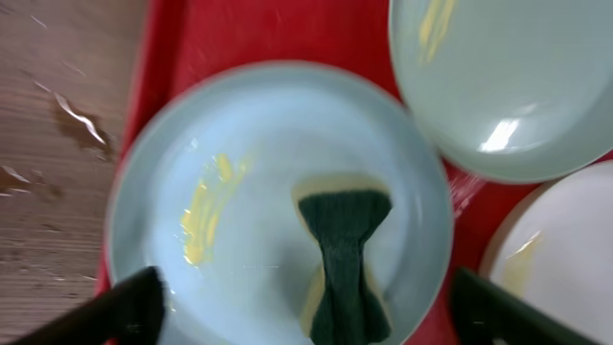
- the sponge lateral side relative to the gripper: Right.
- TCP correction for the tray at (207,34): Left 5.3 cm, up 6.6 cm.
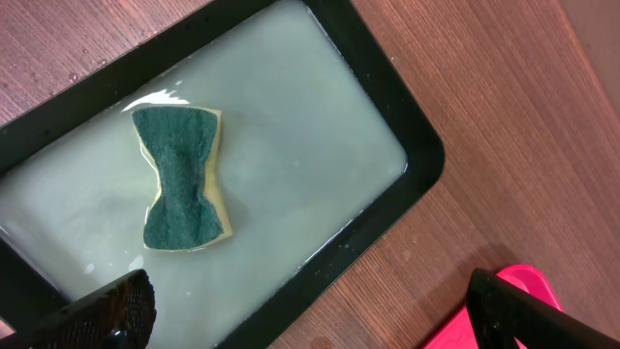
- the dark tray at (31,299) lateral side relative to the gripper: Left.
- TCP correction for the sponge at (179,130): Left 7.8 cm, up 1.3 cm.
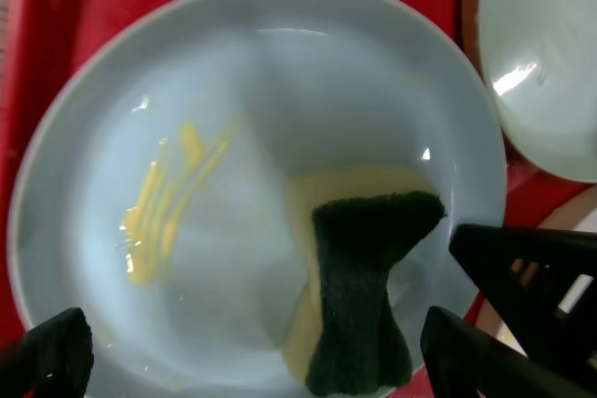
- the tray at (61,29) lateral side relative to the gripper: Left.
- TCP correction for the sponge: Right 3.9 cm, up 1.2 cm.
